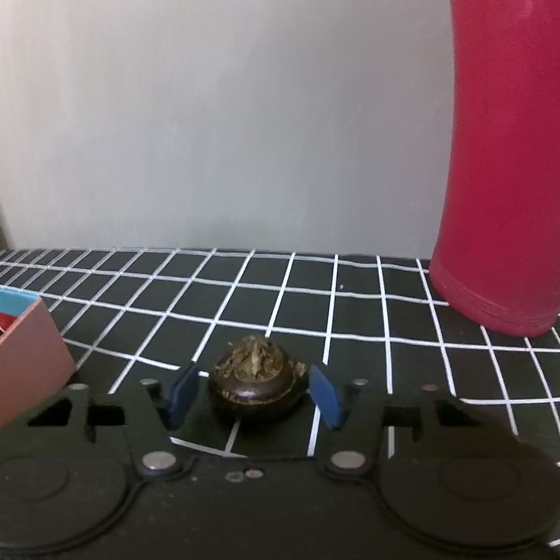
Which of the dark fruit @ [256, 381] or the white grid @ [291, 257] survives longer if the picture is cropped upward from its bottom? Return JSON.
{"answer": "the white grid"}
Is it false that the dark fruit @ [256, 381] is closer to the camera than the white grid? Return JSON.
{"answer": "no"}
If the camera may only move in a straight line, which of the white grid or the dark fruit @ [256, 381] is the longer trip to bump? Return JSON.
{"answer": "the white grid"}
